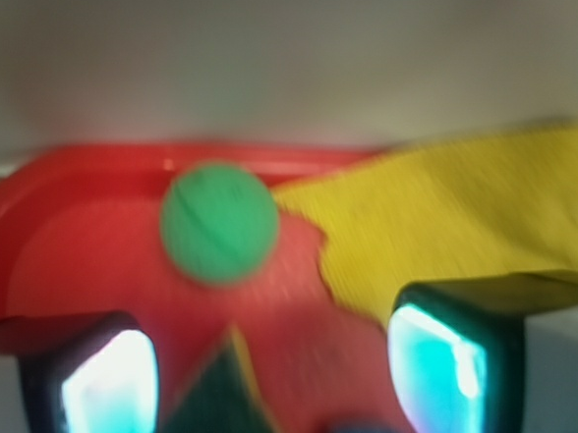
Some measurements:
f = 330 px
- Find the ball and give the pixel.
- (219, 224)
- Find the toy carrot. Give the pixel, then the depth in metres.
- No toy carrot in view, so I can't say.
